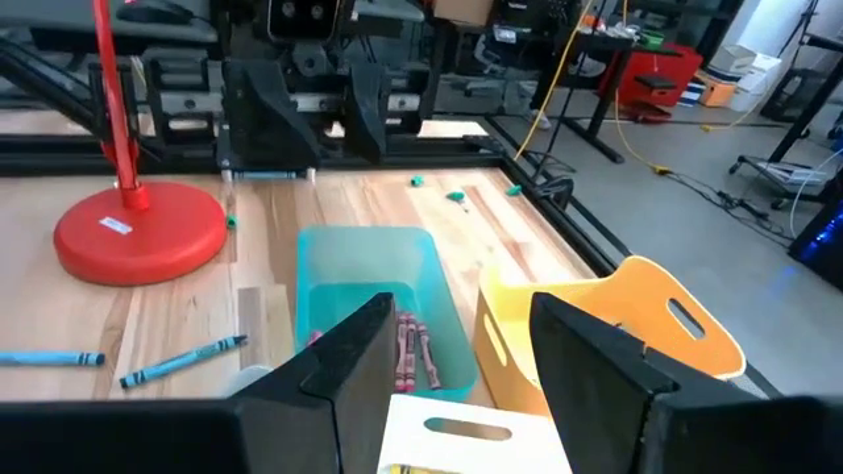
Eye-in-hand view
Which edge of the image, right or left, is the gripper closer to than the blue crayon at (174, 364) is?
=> right
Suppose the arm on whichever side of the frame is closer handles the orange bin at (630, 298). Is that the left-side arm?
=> no
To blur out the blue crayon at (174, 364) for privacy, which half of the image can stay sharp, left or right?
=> right
